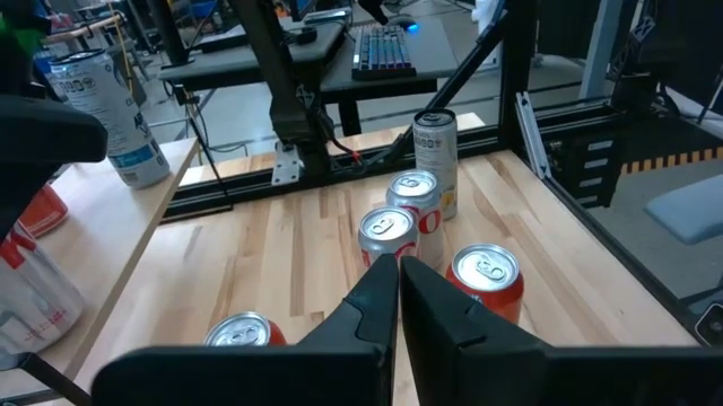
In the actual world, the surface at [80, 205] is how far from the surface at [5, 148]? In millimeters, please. about 327 mm
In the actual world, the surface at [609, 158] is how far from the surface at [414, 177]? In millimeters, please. about 517 mm
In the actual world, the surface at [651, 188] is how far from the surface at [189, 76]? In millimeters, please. about 2058 mm
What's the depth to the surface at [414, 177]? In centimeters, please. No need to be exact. about 43 cm
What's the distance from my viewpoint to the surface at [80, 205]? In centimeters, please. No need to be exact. about 45 cm
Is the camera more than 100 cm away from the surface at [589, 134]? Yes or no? no
